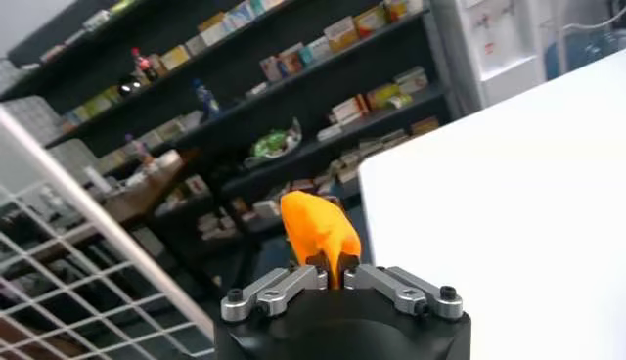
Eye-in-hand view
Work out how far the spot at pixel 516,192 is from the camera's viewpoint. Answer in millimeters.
about 410 mm

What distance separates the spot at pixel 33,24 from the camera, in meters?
about 1.772 m

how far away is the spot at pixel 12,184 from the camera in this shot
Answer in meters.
about 1.889 m

